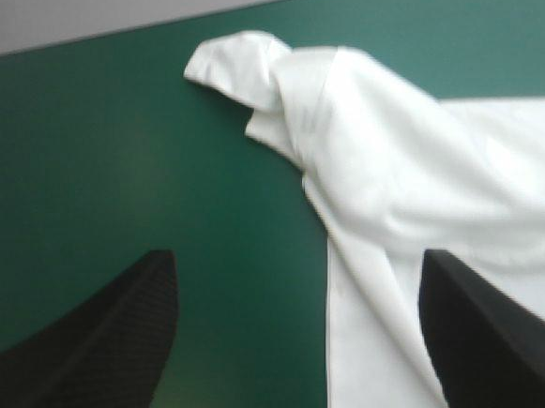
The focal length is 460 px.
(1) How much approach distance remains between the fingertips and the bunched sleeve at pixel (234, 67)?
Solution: 26.8 cm
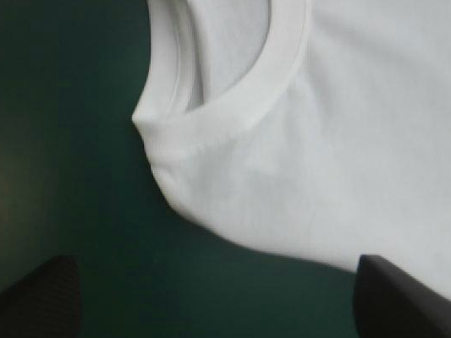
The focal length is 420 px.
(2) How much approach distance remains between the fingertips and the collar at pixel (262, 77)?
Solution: 14.1 cm
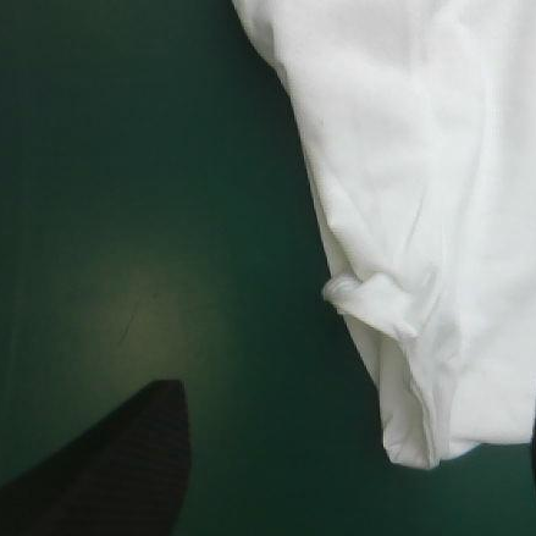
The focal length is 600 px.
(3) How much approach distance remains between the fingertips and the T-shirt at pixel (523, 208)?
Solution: 15.6 cm
